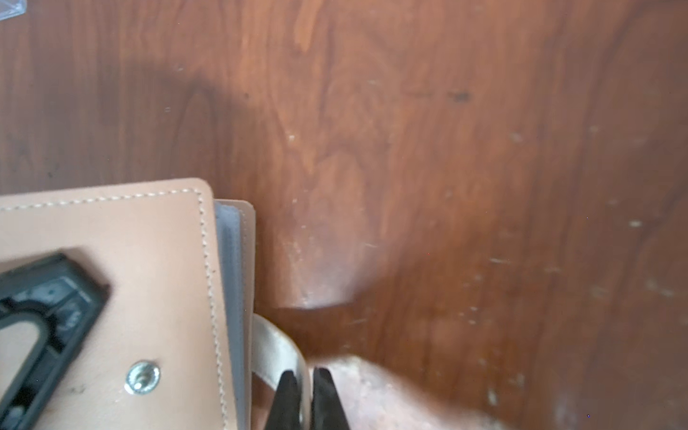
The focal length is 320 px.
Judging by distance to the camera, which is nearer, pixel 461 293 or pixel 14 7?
pixel 461 293

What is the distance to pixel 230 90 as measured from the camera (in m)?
0.11

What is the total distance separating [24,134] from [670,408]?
0.910ft

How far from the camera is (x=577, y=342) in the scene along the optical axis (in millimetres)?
88

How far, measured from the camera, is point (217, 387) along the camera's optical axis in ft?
0.29

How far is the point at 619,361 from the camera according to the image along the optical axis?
0.09 m

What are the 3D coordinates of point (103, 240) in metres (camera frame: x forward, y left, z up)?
(0.070, 0.057, -0.006)

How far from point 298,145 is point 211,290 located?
5.0cm

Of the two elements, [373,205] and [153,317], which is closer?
[153,317]

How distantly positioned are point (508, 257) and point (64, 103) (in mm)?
199

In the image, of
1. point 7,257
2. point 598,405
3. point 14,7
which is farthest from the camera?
point 14,7

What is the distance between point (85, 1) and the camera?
0.13 metres

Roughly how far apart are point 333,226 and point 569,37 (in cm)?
7.4

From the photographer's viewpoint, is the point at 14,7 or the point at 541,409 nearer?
the point at 541,409

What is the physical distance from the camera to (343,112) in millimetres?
99

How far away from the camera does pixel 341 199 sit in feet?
0.34

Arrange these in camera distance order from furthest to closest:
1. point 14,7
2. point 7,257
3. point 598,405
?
point 14,7 > point 598,405 > point 7,257

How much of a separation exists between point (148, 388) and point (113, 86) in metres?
0.12

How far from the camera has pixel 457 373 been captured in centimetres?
9.8

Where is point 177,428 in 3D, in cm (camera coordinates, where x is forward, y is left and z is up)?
(8.4, 4.6, -5.4)

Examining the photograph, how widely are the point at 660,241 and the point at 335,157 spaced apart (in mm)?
79

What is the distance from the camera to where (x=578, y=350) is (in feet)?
0.29

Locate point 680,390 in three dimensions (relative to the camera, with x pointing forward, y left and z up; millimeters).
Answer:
(83, -75, -37)
